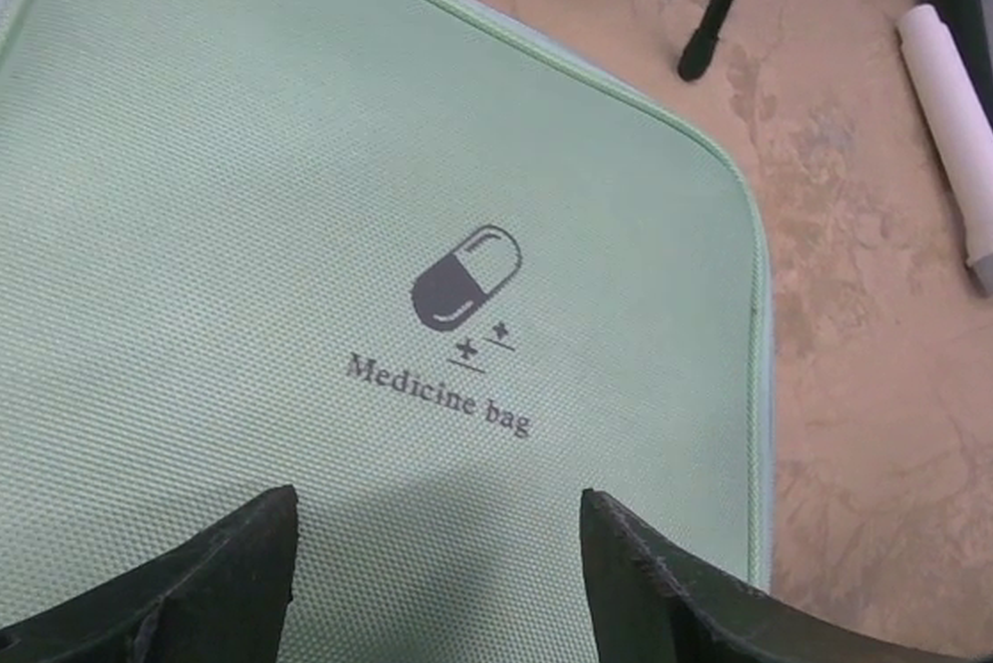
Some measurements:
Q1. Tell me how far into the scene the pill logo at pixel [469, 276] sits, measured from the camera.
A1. approximately 7.5 inches

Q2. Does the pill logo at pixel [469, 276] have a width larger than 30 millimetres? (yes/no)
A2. no

